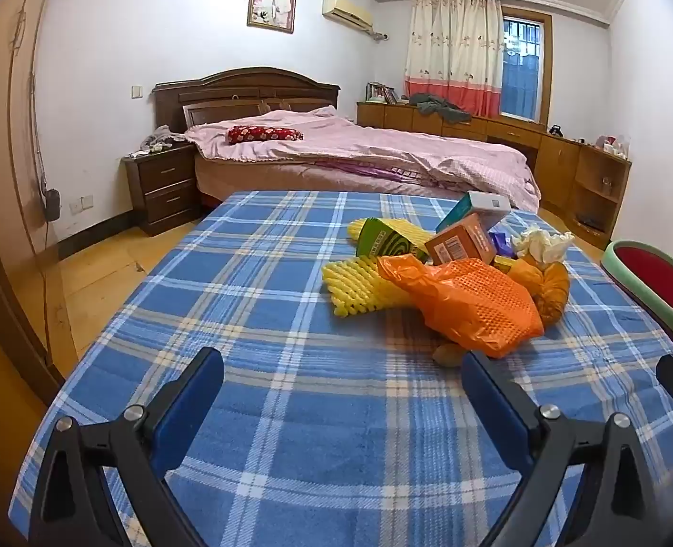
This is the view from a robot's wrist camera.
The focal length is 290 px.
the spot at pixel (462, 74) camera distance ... 8.5ft
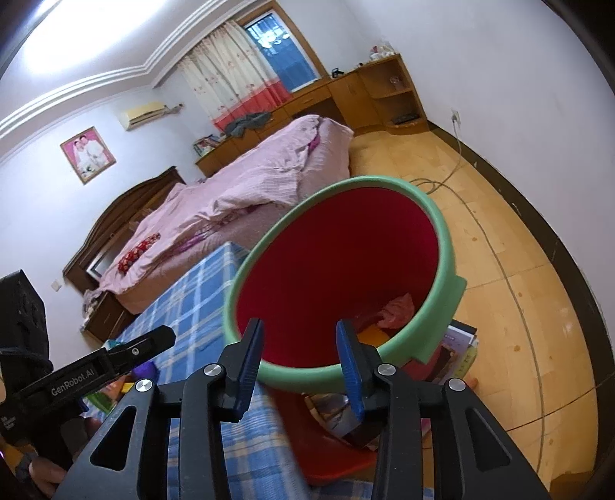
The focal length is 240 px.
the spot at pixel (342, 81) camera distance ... 6.8ft
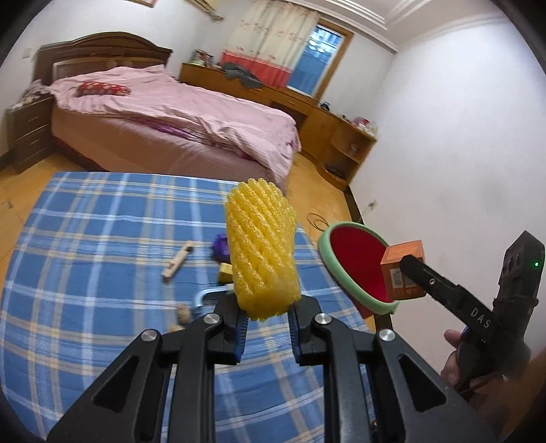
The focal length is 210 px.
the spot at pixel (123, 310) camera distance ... 0.6ft
